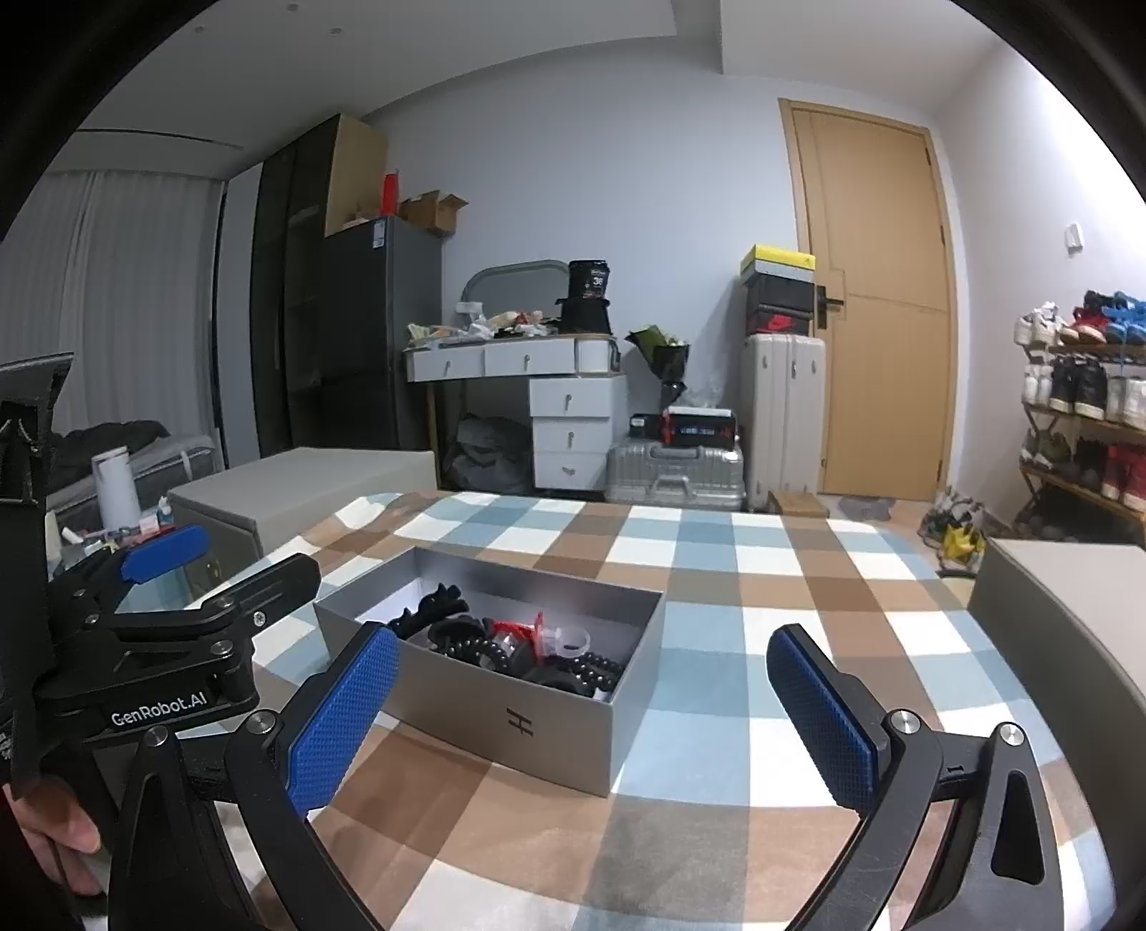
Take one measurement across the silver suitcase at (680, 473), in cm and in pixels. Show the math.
Actual size ≈ 46.6 cm
Opposite edges: (606, 469), (743, 478)
Apparent size = √((743 − 606)² + (478 − 469)²) = 137 px
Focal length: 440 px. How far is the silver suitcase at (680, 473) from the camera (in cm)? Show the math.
Distance = focal length × actual size ÷ apparent size = 440 × 46.6 ÷ 137 = 149.7 cm
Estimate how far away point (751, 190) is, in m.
1.649
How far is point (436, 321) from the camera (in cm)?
218.0
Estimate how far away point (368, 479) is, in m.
0.572
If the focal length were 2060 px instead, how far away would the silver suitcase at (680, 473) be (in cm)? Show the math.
Distance = focal length × actual size ÷ apparent size = 2060 × 46.6 ÷ 137 = 700.7 cm
